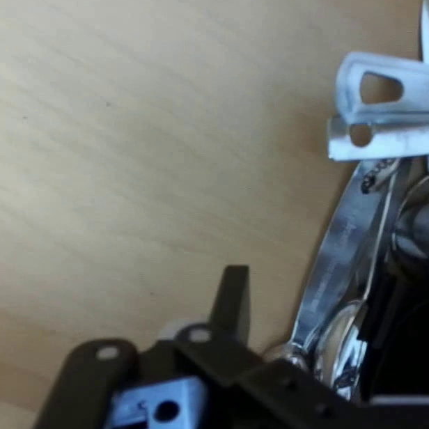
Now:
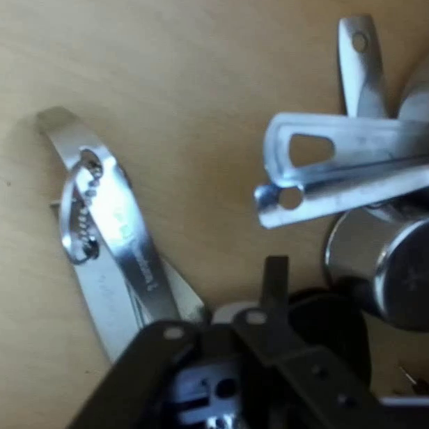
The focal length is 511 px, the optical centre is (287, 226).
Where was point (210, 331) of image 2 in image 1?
on the gripper
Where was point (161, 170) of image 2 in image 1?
[242, 114]
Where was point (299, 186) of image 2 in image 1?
[369, 125]
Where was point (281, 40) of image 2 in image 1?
[366, 6]
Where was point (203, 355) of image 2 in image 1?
on the gripper
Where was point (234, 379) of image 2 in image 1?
on the gripper
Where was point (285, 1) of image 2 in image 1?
out of view
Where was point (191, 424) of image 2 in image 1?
on the gripper
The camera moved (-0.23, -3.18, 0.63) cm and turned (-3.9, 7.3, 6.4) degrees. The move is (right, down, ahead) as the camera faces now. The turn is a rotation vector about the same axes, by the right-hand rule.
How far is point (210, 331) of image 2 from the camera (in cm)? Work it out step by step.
In image 1: it moves with the camera, so can't triangulate
Depth by eye ≈ 12.3 cm
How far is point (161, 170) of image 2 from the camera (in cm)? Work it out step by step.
In image 1: (242, 114)
Lens distortion: small
With the camera's turn undone = (242, 114) rotated by (3.9, -7.3, -6.4) degrees = (159, 84)
Parallax in y = 84 − 170 = -86 px
Pixels from centre = 84 − 226 = -142 px
Depth = (focal length × move down − pixels from centre × move ahead) ÷ parallax = (511 × (-3.18) − (-142) × 0.63) ÷ (-86) = (-1624.98 − (-89.46)) ÷ (-86) = -1535.52 ÷ (-86) = 17.9 cm
